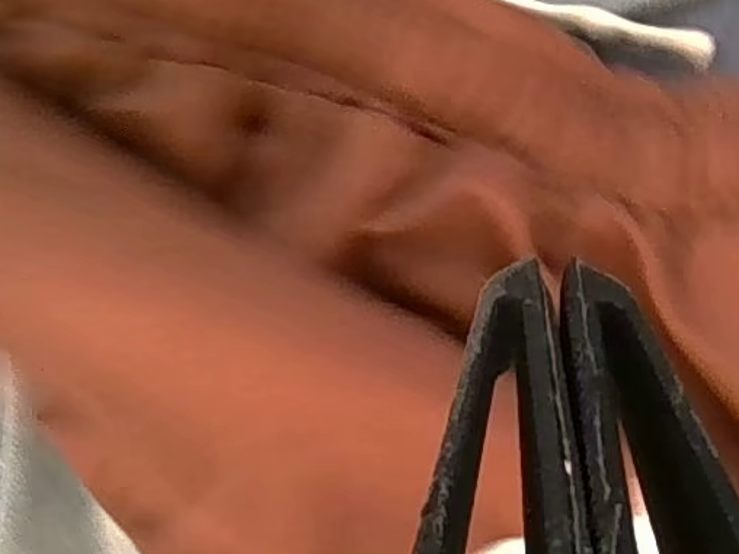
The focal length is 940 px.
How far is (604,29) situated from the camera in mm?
276

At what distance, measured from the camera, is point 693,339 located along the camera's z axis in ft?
0.708

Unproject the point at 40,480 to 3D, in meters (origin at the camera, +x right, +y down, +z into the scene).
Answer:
(-0.123, 0.077, 0.369)

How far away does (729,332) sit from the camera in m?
0.221

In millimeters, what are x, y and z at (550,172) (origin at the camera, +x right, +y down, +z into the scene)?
(45, -26, 227)

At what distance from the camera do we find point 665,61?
0.276 meters

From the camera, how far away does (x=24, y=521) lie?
37.6 cm

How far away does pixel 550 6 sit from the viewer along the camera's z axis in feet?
0.915

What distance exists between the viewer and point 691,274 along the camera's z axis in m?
0.226

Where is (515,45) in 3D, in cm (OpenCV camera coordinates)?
(3.5, -5.5, 22.2)

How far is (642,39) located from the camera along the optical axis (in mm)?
273

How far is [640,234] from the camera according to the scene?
221mm
